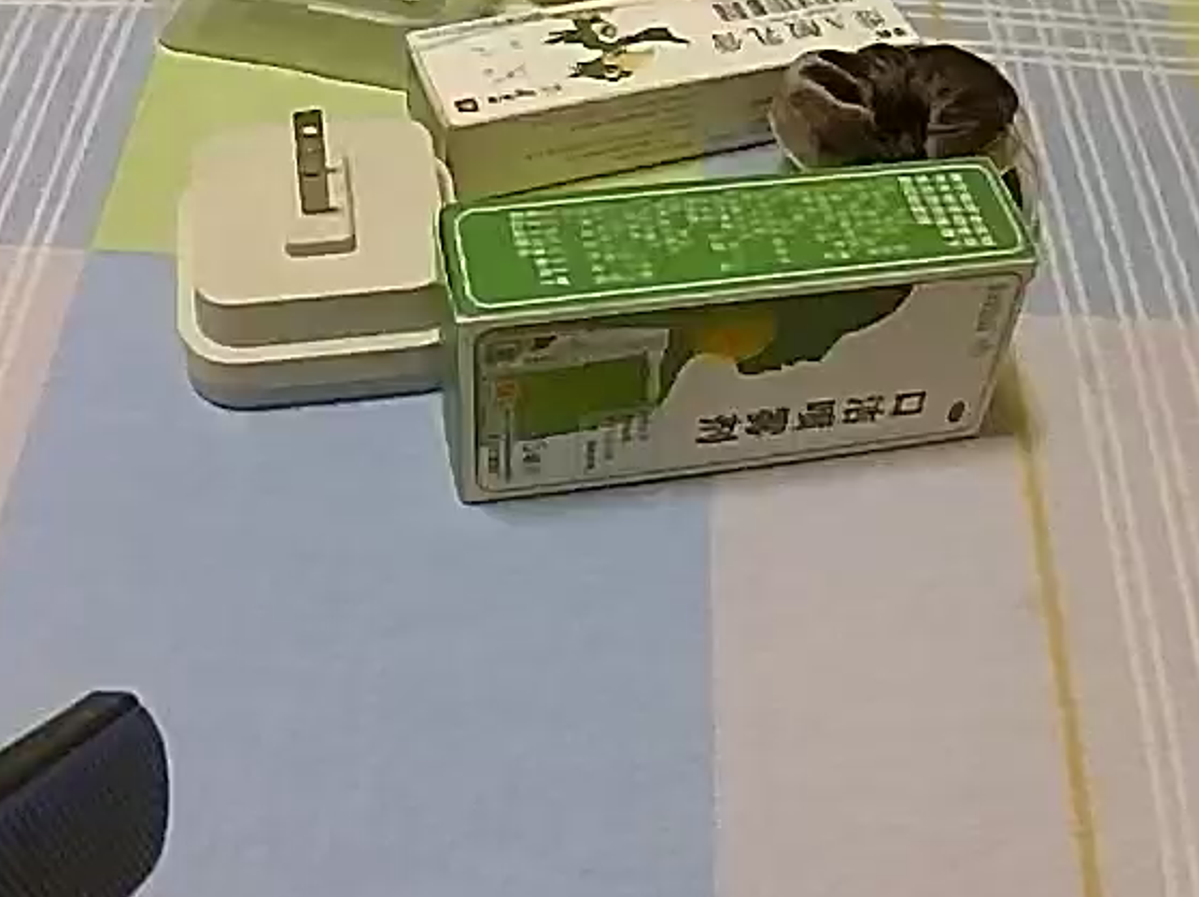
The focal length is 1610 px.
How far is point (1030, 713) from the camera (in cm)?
31.4
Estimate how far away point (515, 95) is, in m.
0.386
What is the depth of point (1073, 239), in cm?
41.0
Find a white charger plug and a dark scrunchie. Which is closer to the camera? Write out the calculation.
White charger plug: pixel (304, 278), depth ≈ 33.6 cm
Dark scrunchie: pixel (896, 106), depth ≈ 39.1 cm
Comparison: 33.6 < 39.1
Answer: white charger plug
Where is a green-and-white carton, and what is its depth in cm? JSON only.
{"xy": [741, 332], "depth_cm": 31.6}
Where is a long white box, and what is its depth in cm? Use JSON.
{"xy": [666, 74], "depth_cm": 39.7}
